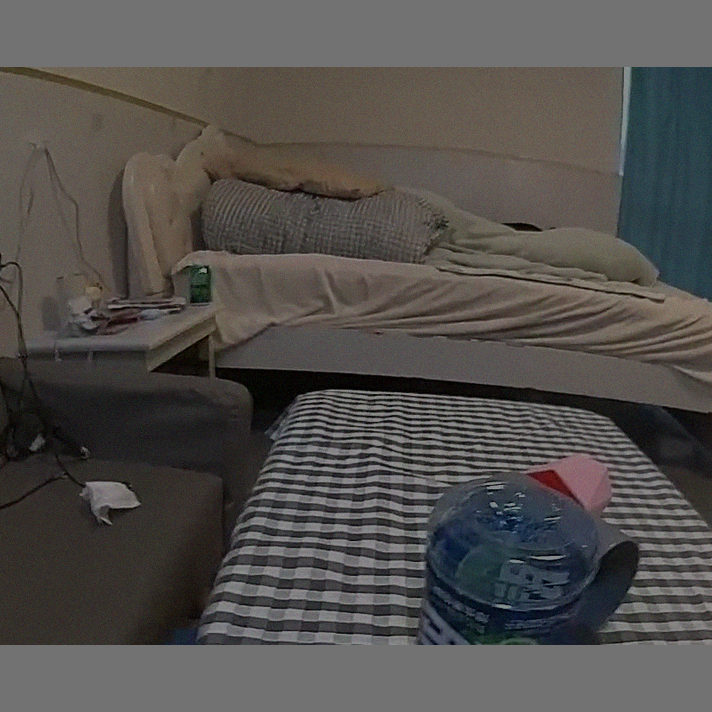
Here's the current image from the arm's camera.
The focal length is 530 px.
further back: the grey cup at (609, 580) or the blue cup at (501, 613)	The grey cup.
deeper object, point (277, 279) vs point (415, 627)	Point (277, 279).
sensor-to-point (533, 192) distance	2.9 m.
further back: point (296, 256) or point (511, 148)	Point (511, 148).
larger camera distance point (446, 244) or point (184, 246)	Point (446, 244).
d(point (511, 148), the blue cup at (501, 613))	3.1 m.
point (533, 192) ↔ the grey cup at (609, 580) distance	3.0 m.
